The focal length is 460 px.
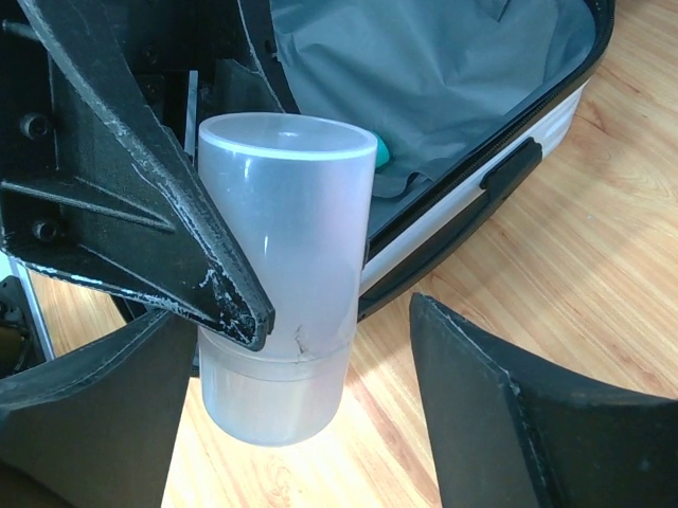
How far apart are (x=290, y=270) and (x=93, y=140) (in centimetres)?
6.1

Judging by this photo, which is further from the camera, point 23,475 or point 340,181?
point 340,181

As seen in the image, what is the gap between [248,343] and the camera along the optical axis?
0.114 metres

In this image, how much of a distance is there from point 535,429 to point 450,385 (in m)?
0.040

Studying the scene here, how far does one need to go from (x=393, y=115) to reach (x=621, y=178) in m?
0.197

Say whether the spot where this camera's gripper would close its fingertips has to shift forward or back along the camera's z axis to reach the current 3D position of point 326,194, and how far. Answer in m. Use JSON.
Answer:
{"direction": "back", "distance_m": 0.040}

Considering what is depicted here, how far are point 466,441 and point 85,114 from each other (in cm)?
11.9

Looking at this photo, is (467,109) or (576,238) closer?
(576,238)

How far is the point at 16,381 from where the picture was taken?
0.075 meters

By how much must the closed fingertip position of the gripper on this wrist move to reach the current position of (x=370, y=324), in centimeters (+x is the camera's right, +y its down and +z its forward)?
(4.4, 4.4, 25.3)

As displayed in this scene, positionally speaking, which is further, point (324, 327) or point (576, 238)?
point (576, 238)

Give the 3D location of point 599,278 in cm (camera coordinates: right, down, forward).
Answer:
(19.9, 1.9, 36.4)

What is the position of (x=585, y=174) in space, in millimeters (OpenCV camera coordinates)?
(204, -67, 392)

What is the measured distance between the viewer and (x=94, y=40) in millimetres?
98

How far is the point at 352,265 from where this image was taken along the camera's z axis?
12.5 cm

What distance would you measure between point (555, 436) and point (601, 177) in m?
0.382

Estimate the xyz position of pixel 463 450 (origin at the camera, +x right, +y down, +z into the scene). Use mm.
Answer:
(27, 43, 102)

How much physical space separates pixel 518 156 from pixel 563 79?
0.054 m

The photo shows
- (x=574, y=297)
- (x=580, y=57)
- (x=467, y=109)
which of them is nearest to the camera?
(x=580, y=57)

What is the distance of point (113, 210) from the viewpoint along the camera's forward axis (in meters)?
0.112

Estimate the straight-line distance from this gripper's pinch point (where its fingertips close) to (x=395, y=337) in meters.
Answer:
0.257

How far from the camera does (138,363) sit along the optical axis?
0.095m

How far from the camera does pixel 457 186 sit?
1.024 feet

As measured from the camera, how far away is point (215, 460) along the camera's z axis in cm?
39.9

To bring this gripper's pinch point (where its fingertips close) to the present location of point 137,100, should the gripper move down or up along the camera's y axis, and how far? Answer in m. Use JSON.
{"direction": "up", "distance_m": 0.053}

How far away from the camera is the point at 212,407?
0.459ft

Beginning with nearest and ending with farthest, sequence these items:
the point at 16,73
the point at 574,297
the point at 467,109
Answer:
the point at 16,73
the point at 574,297
the point at 467,109
